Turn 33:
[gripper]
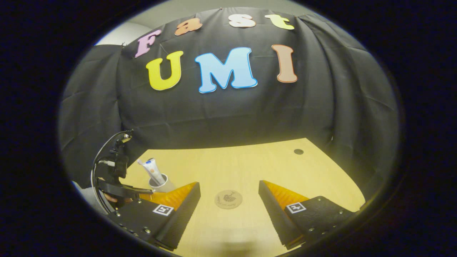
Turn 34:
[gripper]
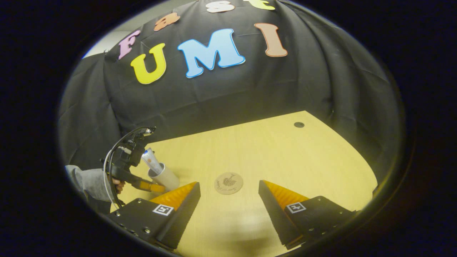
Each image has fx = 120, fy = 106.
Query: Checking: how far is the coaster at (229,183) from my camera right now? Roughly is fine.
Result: 32 centimeters
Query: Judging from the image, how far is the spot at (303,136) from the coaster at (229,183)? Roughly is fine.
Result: 37 centimeters
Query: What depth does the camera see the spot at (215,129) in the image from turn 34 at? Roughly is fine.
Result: 66 centimeters
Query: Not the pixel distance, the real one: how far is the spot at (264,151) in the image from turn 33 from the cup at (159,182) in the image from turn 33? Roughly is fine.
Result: 51 centimeters
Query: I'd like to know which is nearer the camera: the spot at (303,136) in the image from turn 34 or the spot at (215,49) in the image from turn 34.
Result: The spot at (303,136) in the image from turn 34
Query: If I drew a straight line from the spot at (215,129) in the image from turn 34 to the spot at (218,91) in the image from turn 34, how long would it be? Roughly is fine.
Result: 26 centimeters
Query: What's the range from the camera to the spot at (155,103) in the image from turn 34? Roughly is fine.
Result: 67 centimeters
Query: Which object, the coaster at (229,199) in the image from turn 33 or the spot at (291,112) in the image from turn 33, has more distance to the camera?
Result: The spot at (291,112) in the image from turn 33
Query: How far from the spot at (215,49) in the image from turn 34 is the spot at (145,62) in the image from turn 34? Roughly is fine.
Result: 51 centimeters
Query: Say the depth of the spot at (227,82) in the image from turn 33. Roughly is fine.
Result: 63 centimeters
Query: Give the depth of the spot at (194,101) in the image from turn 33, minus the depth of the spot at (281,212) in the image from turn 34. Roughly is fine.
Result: 62 centimeters
